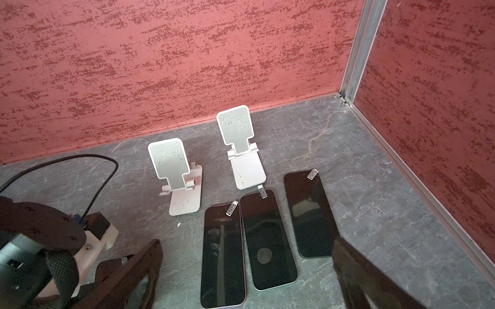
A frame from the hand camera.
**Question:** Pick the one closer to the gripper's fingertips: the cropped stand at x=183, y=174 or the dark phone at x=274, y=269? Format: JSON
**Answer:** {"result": "dark phone"}

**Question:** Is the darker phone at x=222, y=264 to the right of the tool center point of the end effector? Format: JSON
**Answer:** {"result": false}

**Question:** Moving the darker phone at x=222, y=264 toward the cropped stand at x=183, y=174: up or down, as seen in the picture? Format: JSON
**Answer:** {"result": "up"}

